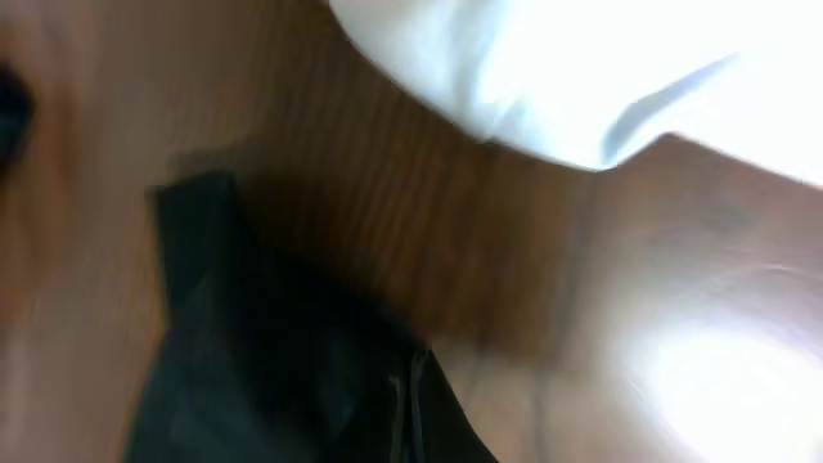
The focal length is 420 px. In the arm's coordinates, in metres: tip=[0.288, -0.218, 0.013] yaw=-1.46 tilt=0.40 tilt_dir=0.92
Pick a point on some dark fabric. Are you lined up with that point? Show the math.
Dark fabric: pixel (257, 347)
Going straight down, the gripper lands at: (433, 338)
Offset right in the image: about -0.055 m
Offset up in the image: about -0.009 m
Image right, in the arm's axes = (cos(yaw), sin(yaw)) = (cos(-1.46), sin(-1.46)) = (0.111, -0.994)
Image up, in the arm's axes = (-sin(yaw), cos(yaw)) = (0.994, 0.111)
Move = offset right * image right + offset up * image up = -0.055 * (0.111, -0.994) + (-0.009) * (0.994, 0.111) = (-0.015, 0.054) m
Goal = tip + move = (0.288, -0.218) + (-0.015, 0.054) = (0.273, -0.164) m
Length of the move = sqrt((-0.015)^2 + 0.054^2) = 0.056 m
Lined up (within 0.02 m)? 0.056 >= 0.02, so no
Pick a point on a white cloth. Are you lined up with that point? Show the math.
White cloth: pixel (617, 64)
Going straight down, the gripper lands at: (433, 338)
Offset right in the image: about 0.041 m
Offset up in the image: about 0.070 m
Image right, in the arm's axes = (cos(yaw), sin(yaw)) = (cos(-1.46), sin(-1.46)) = (0.111, -0.994)
Image up, in the arm's axes = (-sin(yaw), cos(yaw)) = (0.994, 0.111)
Move = offset right * image right + offset up * image up = 0.041 * (0.111, -0.994) + 0.070 * (0.994, 0.111) = (0.074, -0.033) m
Goal = tip + move = (0.288, -0.218) + (0.074, -0.033) = (0.362, -0.251) m
Length of the move = sqrt(0.074^2 + (-0.033)^2) = 0.081 m
Lined up (within 0.02 m)? 0.081 >= 0.02, so no
